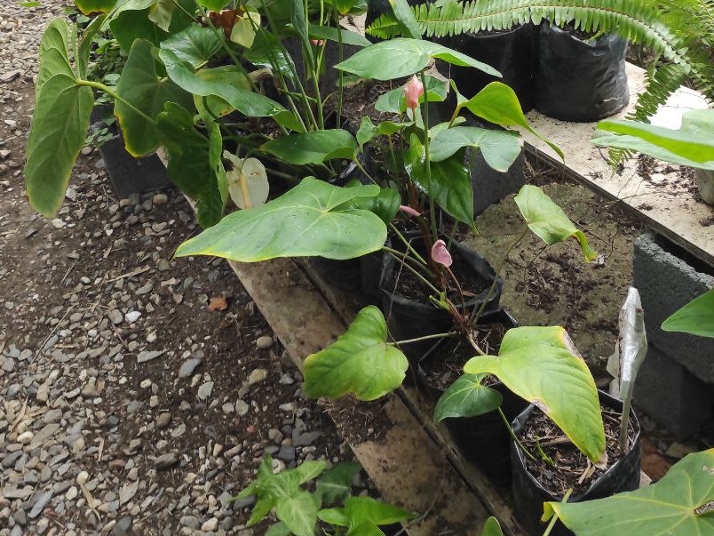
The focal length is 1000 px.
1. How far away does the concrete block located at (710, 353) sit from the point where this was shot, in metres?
approx. 1.31 m
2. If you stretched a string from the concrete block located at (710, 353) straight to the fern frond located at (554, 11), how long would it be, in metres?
approx. 0.50 m
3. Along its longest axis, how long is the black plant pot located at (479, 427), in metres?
approx. 0.20 m
